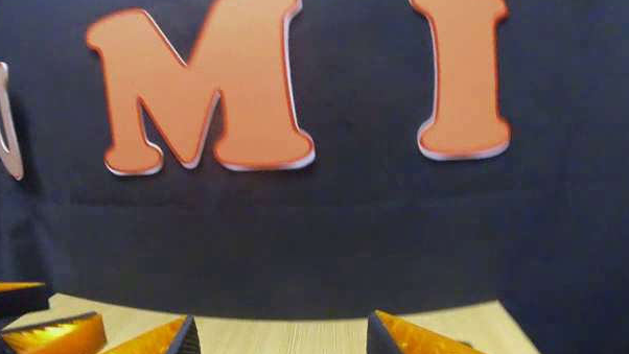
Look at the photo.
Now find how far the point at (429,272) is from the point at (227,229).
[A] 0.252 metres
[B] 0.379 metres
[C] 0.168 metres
B
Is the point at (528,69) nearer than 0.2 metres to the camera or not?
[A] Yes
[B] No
B
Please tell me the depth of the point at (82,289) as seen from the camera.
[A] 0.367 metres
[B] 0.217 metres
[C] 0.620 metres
C
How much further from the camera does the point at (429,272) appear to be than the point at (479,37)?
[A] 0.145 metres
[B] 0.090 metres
A
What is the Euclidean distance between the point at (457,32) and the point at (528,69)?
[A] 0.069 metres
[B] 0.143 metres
B
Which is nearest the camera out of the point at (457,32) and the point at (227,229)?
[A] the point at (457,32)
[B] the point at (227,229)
A
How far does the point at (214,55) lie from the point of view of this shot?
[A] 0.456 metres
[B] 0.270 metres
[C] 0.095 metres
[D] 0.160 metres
A
